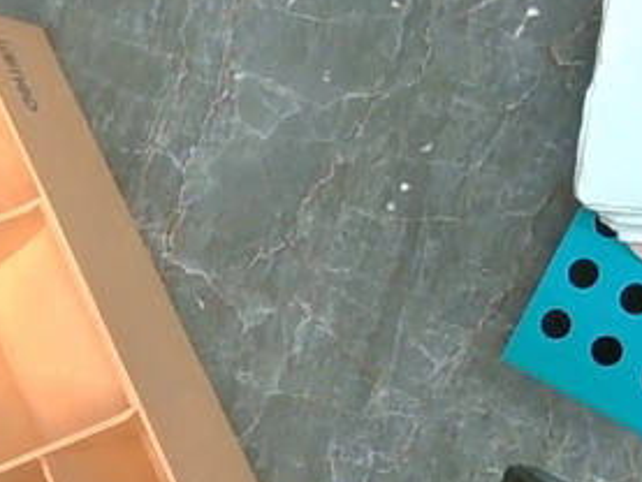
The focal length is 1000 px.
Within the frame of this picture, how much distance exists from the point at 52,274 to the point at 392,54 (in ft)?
0.466

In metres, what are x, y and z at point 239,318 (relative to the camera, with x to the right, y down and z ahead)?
(-0.029, 0.027, 0.346)

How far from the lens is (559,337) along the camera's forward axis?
0.911 ft

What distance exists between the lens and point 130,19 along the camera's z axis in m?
0.370

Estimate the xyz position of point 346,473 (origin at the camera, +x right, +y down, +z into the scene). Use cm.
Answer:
(0.8, 7.6, 32.4)

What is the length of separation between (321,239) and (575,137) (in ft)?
0.279

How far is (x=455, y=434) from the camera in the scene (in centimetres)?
30.8

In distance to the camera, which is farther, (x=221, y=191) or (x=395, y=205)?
(x=221, y=191)

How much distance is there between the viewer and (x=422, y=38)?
0.316 metres

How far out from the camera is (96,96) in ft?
1.240

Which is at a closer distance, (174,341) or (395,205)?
(395,205)

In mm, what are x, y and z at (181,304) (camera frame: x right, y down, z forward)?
(-50, 23, 357)

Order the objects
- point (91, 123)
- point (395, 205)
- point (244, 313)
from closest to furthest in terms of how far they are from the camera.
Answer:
1. point (395, 205)
2. point (244, 313)
3. point (91, 123)

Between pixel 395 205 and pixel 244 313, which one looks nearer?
pixel 395 205

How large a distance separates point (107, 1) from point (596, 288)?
21.0cm

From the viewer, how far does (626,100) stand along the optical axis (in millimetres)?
263

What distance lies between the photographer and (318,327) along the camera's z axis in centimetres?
33.1

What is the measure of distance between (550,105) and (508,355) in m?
0.073

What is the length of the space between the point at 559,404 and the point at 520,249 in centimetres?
4.6

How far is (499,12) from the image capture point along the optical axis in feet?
1.001

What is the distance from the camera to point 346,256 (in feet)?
1.071

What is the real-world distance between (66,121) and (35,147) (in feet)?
0.092

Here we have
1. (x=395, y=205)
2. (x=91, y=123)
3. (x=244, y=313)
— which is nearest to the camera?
(x=395, y=205)
